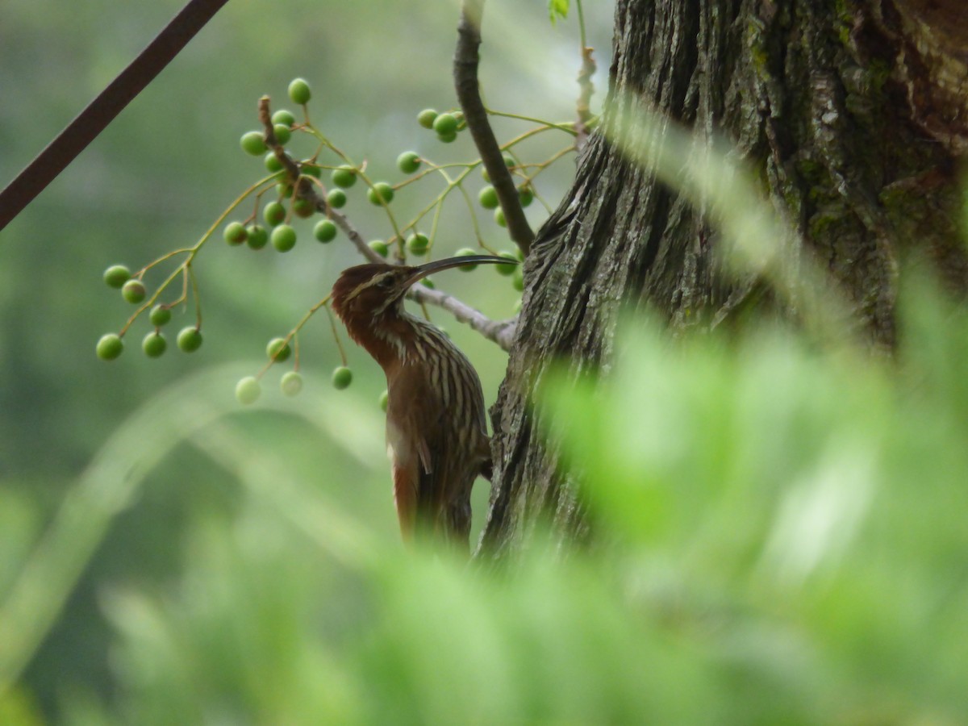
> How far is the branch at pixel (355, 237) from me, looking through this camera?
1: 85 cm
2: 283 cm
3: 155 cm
1: 85 cm
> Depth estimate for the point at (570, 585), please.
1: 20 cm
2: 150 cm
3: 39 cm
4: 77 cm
3: 39 cm
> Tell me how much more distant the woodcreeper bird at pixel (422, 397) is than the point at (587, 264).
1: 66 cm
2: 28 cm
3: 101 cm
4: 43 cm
2: 28 cm
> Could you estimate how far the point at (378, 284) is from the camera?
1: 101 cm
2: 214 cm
1: 101 cm
